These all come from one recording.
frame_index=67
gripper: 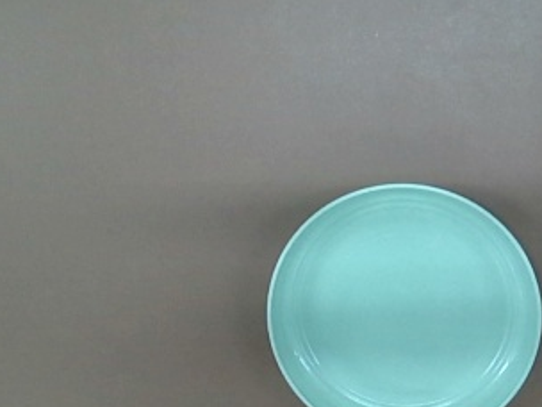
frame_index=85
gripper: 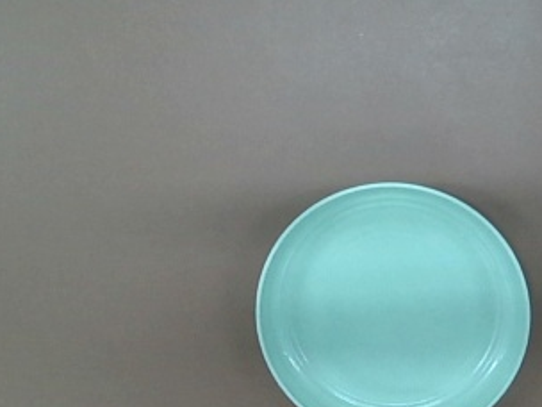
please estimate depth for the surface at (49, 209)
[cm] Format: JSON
{"answer_cm": 56.2}
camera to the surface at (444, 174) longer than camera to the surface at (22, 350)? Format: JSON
{"answer": false}
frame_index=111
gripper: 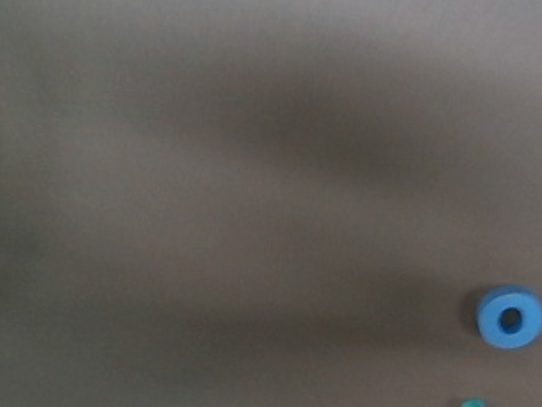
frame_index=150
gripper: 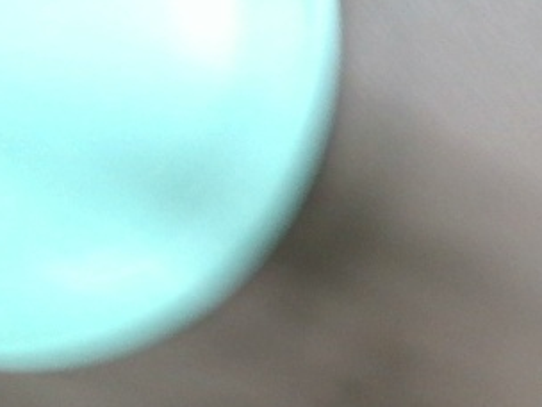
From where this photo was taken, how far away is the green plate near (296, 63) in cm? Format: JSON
{"answer_cm": 18.9}
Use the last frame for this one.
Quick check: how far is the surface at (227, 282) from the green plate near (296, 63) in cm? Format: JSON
{"answer_cm": 7.5}
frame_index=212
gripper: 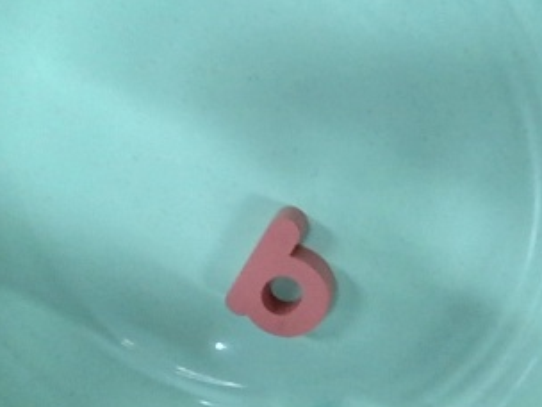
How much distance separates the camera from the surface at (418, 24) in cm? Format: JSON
{"answer_cm": 15.5}
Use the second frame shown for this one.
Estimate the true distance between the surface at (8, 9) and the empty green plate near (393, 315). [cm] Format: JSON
{"answer_cm": 36.6}
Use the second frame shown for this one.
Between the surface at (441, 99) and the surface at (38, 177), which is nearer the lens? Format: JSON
{"answer": "surface at (441, 99)"}
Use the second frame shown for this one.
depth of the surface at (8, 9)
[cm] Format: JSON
{"answer_cm": 54.4}
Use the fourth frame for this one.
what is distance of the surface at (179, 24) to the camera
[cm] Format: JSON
{"answer_cm": 21.0}
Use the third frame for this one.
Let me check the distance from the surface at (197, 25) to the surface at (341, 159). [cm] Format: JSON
{"answer_cm": 6.8}
